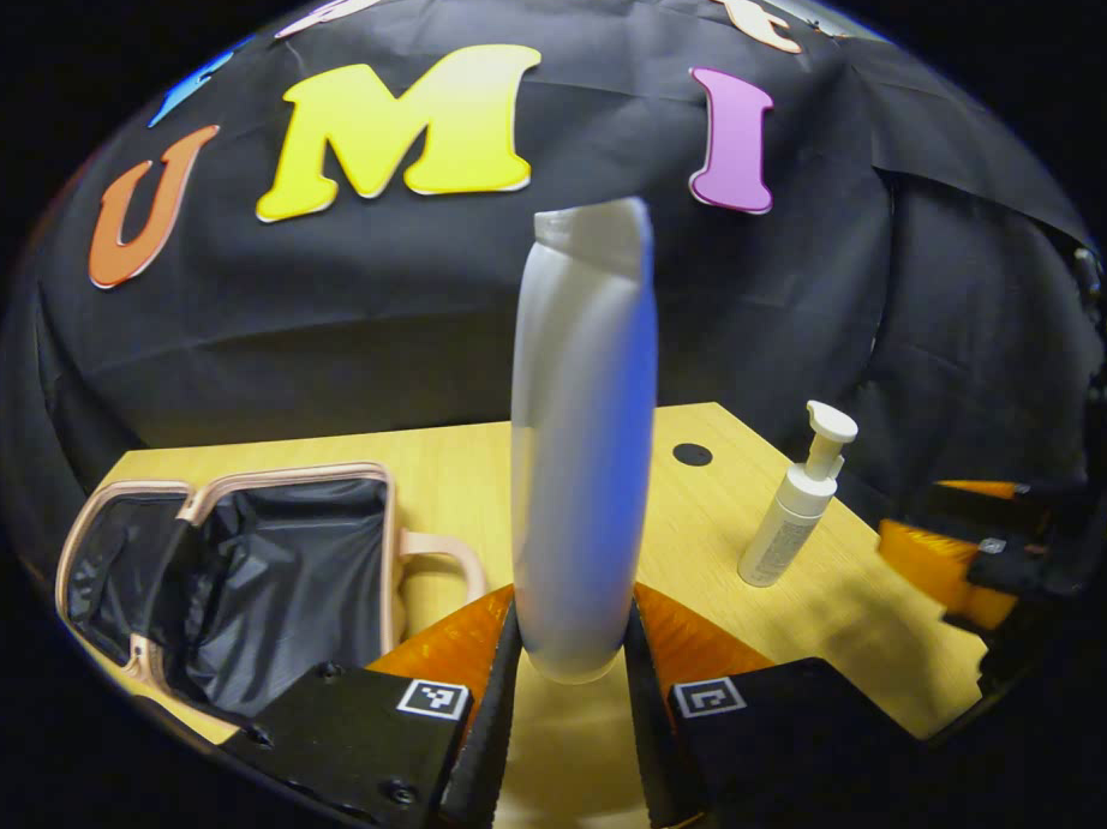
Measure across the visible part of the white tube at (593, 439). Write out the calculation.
Actual span ≈ 3.2 cm
Endpoints: (511, 436), (651, 442)
Span in pixels = √((651 − 511)² + (442 − 436)²) = 140 px
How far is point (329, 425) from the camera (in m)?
0.444
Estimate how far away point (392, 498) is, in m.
0.277
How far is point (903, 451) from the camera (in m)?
0.536
